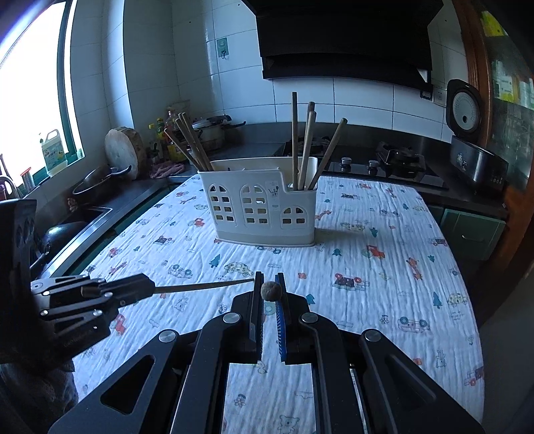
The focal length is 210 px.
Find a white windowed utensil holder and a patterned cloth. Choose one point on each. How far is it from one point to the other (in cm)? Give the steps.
White windowed utensil holder: at (254, 208), depth ≈ 33.3 cm
Patterned cloth: at (379, 267), depth ≈ 29.7 cm
Gap across the image ≈ 22.6 cm
Depth gap = 33.3 - 29.7 = 3.6 cm
Straight-line distance = √(gap across the image² + depth gap²) = √(22.6² + 3.6²) = 22.9 cm
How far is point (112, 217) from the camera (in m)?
0.601
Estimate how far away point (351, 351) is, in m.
0.064
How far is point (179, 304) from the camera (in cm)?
27.8
